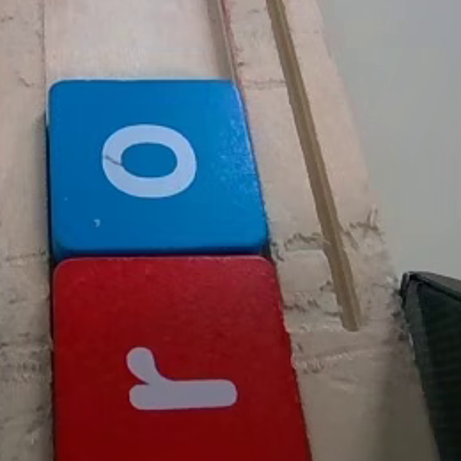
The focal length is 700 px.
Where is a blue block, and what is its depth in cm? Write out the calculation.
Pixel: (151, 156)
Opposite edges: (50, 170), (254, 163)
Size in the image = √((254 - 50)² + (170 - 163)²) = 204 px
Actual size ≈ 2.9 cm
Depth = focal length × actual size / size in the image = 700 × 2.9 / 204 = 10.0 cm
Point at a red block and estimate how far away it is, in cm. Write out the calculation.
Pixel: (174, 375)
Opposite edges: (54, 380), (293, 372)
Size in the image = √((293 - 54)² + (380 - 372)²) = 239 px
Actual size ≈ 3.0 cm
Depth = focal length × actual size / size in the image = 700 × 3.0 / 239 = 8.8 cm
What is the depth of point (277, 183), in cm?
10.7
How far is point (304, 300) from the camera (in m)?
0.098
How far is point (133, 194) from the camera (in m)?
0.098
